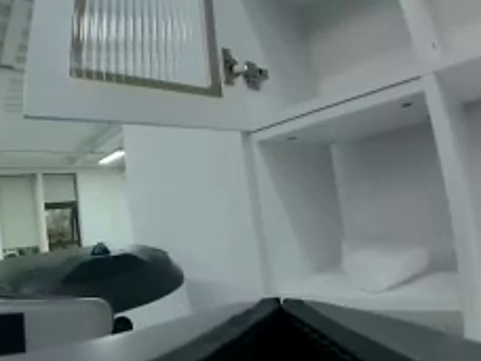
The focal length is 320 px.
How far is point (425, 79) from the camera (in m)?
0.323
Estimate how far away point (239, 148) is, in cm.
92.2
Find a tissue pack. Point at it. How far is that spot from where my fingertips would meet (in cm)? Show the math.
Where the fingertips would meet: pixel (260, 303), depth ~ 10.7 cm
Tissue pack: pixel (385, 269), depth ~ 38.1 cm
Ahead = object depth - fingertip depth = 38.1 - 10.7 = 27.4 cm
Right of the fingertips ~ 14.0 cm
Down from the fingertips ~ 9.3 cm
Distance = sqrt(ahead**2 + right**2 + down**2) = sqrt(27.4**2 + 14.0**2 + 9.3**2) = 32.1 cm
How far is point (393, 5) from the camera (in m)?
0.581
